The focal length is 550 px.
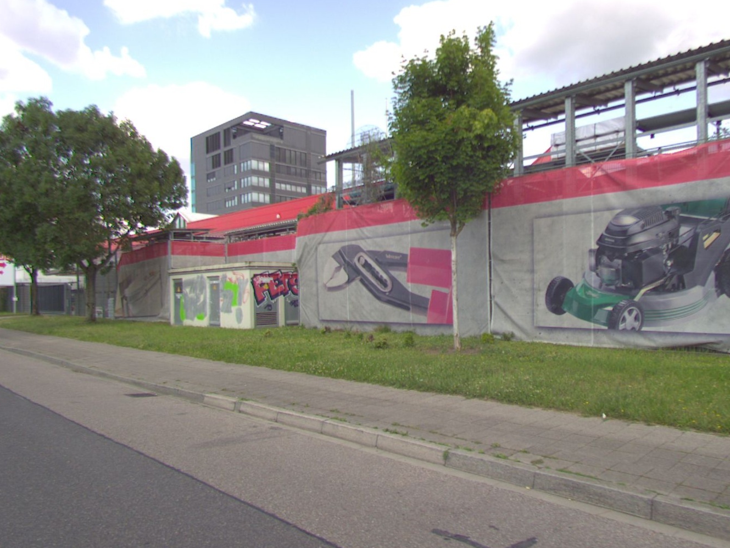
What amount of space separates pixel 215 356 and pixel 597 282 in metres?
9.29

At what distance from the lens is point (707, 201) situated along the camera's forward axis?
32.9 ft

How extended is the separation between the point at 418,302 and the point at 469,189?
17.2ft

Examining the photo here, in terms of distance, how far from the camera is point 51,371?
14795 mm

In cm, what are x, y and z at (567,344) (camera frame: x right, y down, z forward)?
(462, 157, 1209)

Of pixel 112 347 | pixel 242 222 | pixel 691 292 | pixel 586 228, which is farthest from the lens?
pixel 242 222

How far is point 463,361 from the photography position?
10461 mm

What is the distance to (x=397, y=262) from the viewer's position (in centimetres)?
1630

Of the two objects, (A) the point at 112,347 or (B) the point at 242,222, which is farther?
(B) the point at 242,222

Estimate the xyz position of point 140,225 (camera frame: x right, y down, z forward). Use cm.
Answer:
(-1088, -232, 2820)

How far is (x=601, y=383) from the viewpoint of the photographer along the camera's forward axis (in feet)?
25.8

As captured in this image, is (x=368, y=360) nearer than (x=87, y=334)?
Yes

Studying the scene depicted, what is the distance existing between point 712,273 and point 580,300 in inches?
110

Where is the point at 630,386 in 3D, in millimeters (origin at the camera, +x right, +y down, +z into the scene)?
(3876, 1587, 7618)

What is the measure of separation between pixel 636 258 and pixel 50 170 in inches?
958

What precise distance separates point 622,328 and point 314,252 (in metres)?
11.0

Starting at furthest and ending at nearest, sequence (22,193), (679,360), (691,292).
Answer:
(22,193) > (691,292) > (679,360)

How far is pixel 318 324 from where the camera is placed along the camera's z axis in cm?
1923

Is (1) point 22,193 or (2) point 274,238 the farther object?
(2) point 274,238

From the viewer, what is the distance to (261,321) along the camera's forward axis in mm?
23318

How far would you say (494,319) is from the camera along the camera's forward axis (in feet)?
45.0

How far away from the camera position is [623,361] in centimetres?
923

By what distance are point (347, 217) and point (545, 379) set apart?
36.2 feet
